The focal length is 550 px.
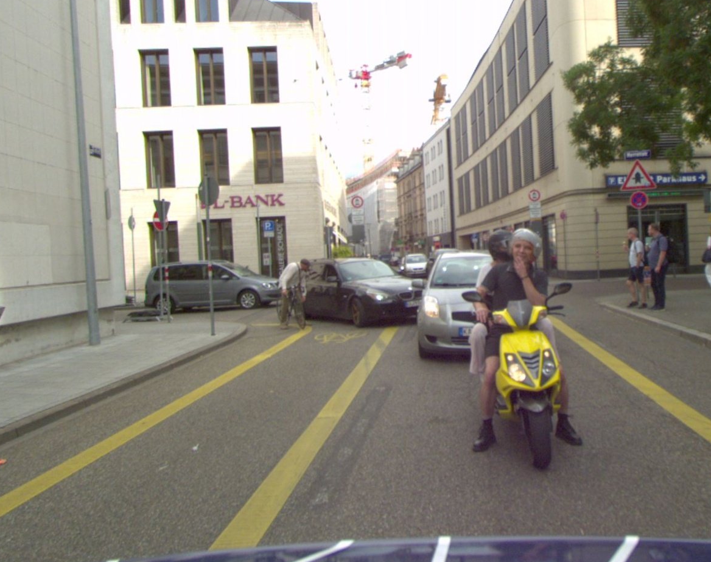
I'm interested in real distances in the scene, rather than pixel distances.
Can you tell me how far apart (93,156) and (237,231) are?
14.7 meters

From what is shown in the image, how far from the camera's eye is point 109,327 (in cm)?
1222

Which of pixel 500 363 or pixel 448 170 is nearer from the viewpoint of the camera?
pixel 500 363

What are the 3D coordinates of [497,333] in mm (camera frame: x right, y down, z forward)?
(1083, 393, 4003)

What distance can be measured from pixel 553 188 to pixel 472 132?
26.8 metres

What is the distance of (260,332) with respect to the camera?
13.5m

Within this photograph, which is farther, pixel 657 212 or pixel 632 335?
pixel 657 212

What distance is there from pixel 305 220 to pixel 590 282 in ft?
42.7

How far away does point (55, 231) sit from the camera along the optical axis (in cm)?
1040

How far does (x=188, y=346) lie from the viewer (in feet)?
36.9

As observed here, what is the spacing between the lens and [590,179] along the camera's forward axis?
24.5 metres

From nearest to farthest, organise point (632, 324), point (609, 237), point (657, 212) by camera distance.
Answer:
point (632, 324), point (657, 212), point (609, 237)

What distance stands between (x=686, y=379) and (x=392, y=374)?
3762 millimetres

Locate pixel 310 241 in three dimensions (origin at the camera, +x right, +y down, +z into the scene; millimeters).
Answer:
(-1800, -1828, 25985)

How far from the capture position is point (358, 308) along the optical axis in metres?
11.6

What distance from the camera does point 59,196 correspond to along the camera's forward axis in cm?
1056

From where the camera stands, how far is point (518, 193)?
36.5 metres

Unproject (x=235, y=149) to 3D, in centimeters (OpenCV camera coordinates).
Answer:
(-512, -596, 2607)

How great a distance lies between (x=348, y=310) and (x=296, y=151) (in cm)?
1544

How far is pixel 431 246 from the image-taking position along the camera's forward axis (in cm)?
7756

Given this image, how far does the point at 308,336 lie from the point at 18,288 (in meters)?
4.98

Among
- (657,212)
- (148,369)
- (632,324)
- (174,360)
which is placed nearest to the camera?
(148,369)
